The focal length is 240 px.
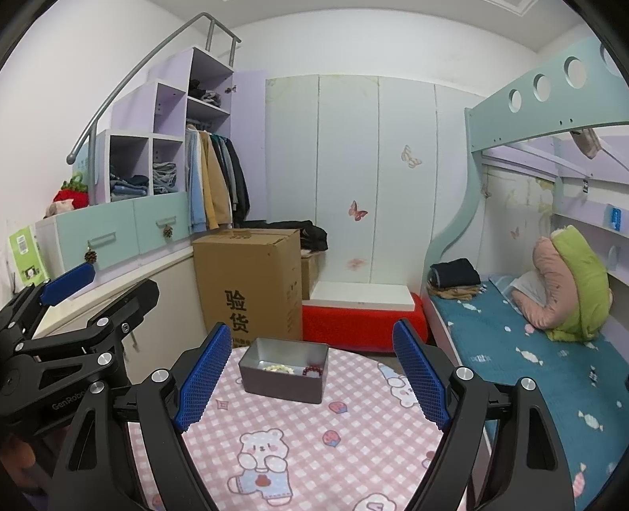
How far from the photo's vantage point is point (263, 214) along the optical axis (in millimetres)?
1669

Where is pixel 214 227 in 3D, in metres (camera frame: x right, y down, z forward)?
(-0.517, -0.150, 1.202)

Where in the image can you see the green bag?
(26, 252)

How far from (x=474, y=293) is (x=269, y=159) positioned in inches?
64.02

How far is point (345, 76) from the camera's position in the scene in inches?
53.17

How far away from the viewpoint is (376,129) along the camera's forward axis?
1428mm

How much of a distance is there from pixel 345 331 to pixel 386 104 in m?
1.501

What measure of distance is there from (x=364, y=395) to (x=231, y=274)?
82.2cm

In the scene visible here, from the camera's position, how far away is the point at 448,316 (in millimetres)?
1146

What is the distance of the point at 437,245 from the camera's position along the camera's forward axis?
1530 mm

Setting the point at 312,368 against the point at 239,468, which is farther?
the point at 312,368

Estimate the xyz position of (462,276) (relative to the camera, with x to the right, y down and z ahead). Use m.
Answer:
(0.916, 0.122, 1.314)

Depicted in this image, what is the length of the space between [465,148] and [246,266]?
1.566 meters

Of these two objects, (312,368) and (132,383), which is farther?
(132,383)

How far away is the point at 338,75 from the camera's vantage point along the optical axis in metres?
1.357

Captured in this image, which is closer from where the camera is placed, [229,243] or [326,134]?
[229,243]

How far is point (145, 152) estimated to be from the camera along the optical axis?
0.851 meters

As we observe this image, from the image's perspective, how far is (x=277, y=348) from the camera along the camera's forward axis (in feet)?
1.502
